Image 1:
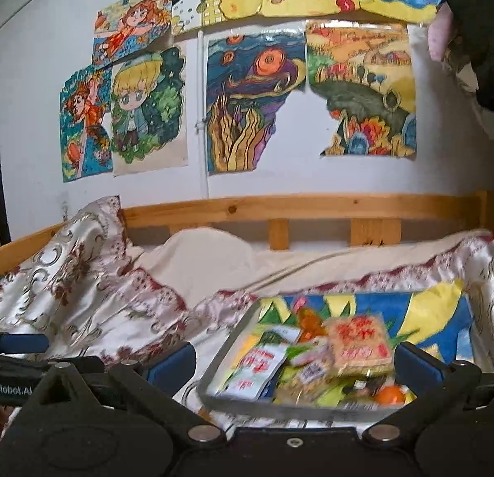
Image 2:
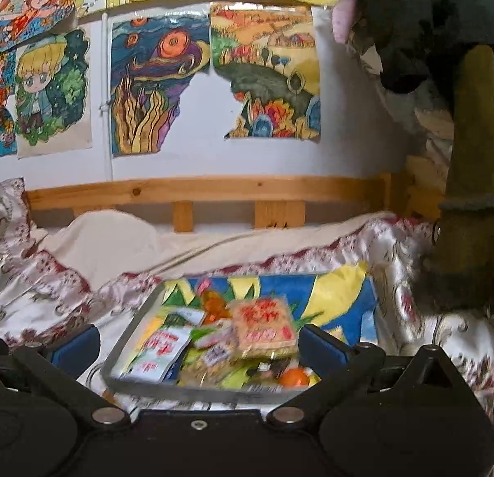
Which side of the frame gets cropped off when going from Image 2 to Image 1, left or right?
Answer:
right
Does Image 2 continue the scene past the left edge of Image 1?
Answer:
no
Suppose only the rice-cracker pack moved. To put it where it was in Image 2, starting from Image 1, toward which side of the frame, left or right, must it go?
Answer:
left
